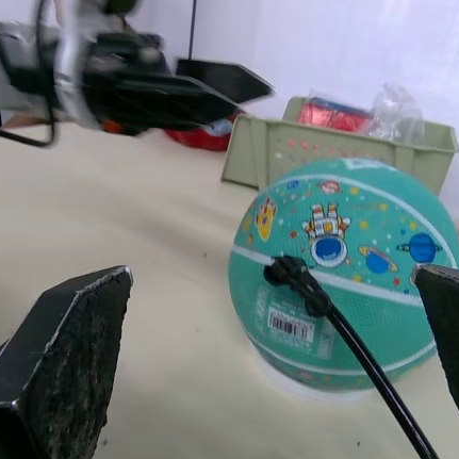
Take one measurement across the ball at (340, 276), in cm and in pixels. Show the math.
Physical size ≈ 16.0 cm
Endpoints: (302, 383), (382, 164)
Size in the image = √((382 − 302)² + (383 − 164)²) = 233 px
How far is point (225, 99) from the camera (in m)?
0.217
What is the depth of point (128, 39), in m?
0.242
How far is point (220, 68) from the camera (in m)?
0.277
